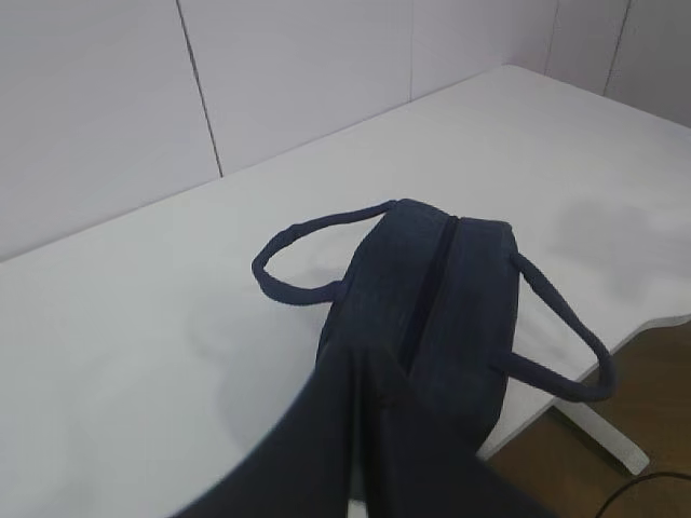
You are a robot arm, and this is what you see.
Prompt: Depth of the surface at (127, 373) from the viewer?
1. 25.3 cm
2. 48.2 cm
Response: 2

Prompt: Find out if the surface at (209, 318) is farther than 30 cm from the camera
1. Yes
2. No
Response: 1

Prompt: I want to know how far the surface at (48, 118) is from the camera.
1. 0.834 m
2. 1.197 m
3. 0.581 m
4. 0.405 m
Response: 3

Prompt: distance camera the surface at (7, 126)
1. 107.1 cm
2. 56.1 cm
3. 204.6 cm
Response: 2

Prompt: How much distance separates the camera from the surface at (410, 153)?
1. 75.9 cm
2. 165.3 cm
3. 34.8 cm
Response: 1

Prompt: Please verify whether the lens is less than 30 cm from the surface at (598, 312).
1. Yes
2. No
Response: 2

